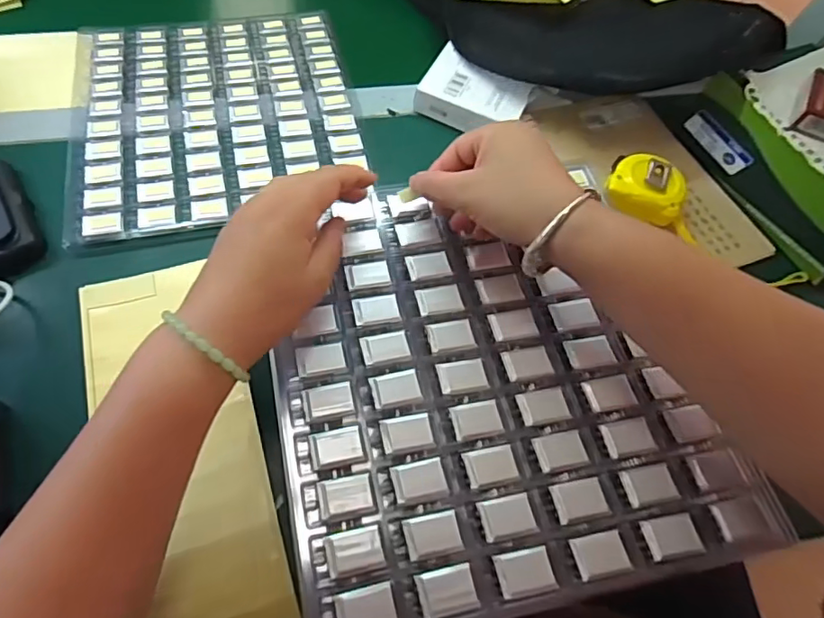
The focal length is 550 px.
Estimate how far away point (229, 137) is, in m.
0.52
